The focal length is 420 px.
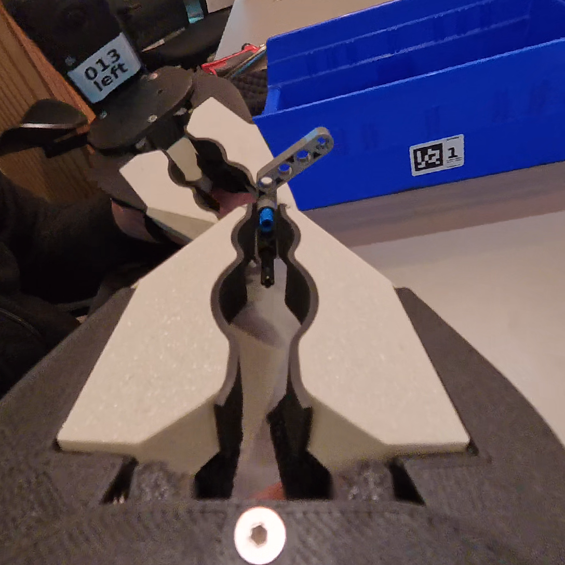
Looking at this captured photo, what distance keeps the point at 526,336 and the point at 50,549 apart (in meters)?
0.26

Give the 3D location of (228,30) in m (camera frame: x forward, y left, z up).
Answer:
(1.064, 0.149, 0.685)

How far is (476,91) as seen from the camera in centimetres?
28.9

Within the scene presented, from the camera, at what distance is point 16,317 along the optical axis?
29.0cm

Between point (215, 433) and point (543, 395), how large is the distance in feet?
0.69

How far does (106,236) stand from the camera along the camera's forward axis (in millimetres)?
354

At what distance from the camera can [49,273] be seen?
38.0 centimetres

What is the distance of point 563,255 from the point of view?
0.28 m

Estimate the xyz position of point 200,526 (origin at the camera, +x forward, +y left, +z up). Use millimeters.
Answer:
(53, 10, -29)

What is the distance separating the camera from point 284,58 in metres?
0.46

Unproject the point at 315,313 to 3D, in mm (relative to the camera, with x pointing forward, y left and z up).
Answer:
(88, -6, -6)

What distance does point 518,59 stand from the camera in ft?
0.89

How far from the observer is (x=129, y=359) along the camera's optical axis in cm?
7.7

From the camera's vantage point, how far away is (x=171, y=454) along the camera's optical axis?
6.8 centimetres
